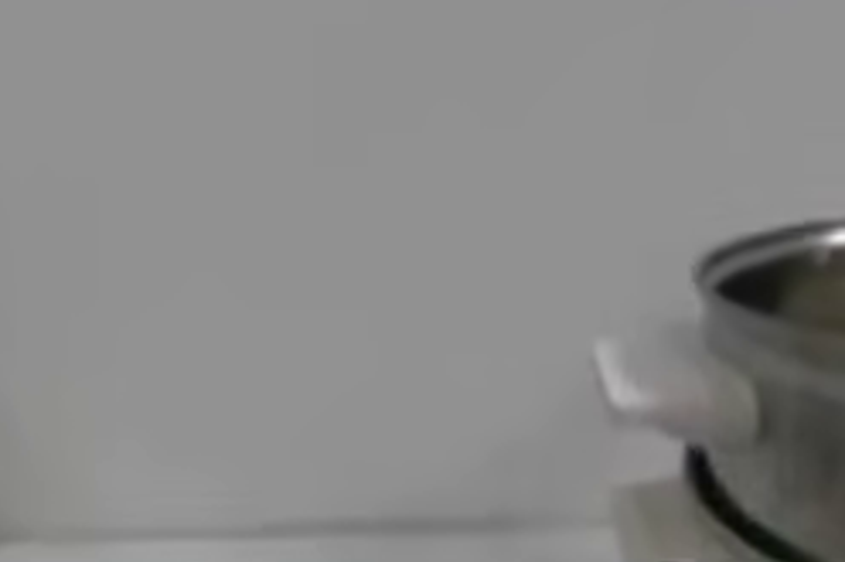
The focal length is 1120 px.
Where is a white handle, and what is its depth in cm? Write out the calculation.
Location: (676, 393)
Endpoints: (601, 384), (747, 384)
Apparent size = 747 - 601 = 146 px
Physical size: about 4.6 cm
Depth = focal length * physical size / apparent size = 1120 * 4.6 / 146 = 35.3 cm
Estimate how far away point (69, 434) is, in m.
0.722
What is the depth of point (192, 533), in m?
0.730
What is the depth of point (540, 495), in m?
0.718
